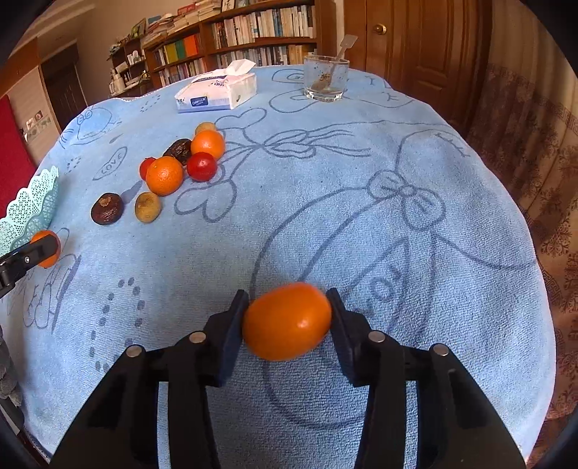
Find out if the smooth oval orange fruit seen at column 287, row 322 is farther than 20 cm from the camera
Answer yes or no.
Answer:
no
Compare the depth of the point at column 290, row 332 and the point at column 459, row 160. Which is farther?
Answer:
the point at column 459, row 160
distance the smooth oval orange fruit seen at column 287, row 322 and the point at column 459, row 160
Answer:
roughly 22.3 cm
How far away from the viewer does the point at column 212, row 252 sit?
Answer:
roughly 15.0 cm
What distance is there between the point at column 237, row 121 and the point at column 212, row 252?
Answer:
roughly 20.9 cm
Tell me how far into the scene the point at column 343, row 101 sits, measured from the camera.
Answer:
roughly 30.0 cm
